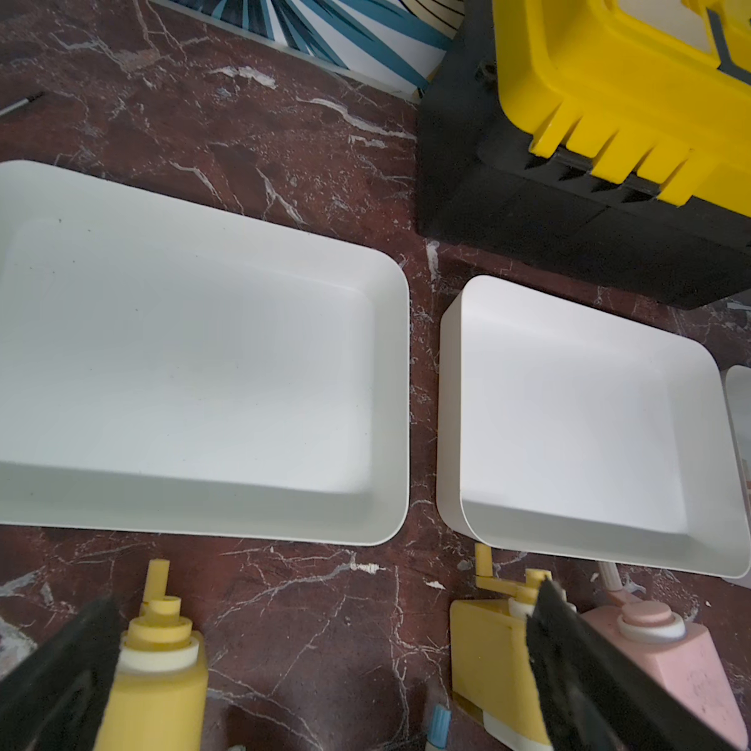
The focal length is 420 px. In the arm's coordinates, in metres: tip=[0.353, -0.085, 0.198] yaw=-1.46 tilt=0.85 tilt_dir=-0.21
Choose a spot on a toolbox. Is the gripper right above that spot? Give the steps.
Toolbox: pixel (675, 149)
Going straight down, the gripper lands at: (222, 558)
Error right in the picture ≈ 0.229 m
Error up in the picture ≈ 0.215 m
Picture right, in the arm's axes = (cos(yaw), sin(yaw)) = (cos(-1.46), sin(-1.46)) = (0.111, -0.994)
Picture up, in the arm's axes = (-sin(yaw), cos(yaw)) = (0.994, 0.111)
Move = error right × picture right + error up × picture up = 0.229 × (0.111, -0.994) + 0.215 × (0.994, 0.111) = (0.239, -0.204) m
Goal = tip + move = (0.353, -0.085) + (0.239, -0.204) = (0.592, -0.289) m
Length of the move = √(0.239² + (-0.204)²) = 0.314 m
Lined up (within 0.02 m)? 0.314 ≥ 0.02, so no
